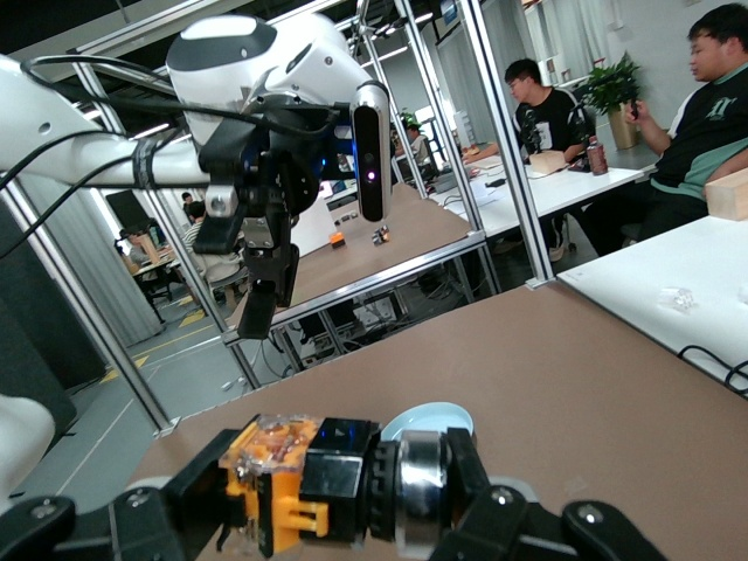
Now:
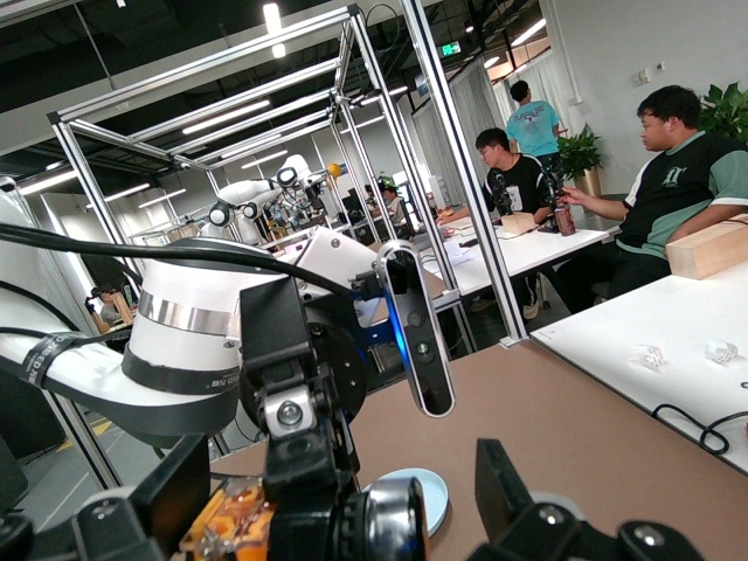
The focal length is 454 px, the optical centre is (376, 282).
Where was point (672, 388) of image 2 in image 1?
[701, 330]
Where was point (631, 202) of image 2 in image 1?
[672, 137]
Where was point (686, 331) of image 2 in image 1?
[720, 273]
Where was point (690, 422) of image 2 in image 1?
[716, 363]
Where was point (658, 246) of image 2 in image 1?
[696, 185]
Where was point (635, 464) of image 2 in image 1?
[657, 402]
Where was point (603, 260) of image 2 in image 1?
[636, 200]
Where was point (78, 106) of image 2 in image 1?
[96, 43]
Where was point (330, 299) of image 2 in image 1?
moved
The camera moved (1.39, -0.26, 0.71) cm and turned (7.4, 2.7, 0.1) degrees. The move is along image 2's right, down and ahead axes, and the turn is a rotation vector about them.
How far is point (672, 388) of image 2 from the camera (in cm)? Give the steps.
Match in image 1: (701, 330)
Lens distortion: small
Corrected for the turn = (701, 330) rotated by (-7.4, -2.7, -0.1) degrees = (676, 387)
Disparity in x = 676 - 672 = 4 px, too small to triangulate
Depth: about 84.0 cm
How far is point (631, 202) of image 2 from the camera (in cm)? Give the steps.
Match in image 1: (672, 137)
Lens distortion: small
Corrected for the turn = (672, 137) rotated by (-7.4, -2.7, -0.1) degrees = (634, 202)
Disparity in x = 634 - 631 = 3 px, too small to triangulate
Depth: about 218.8 cm
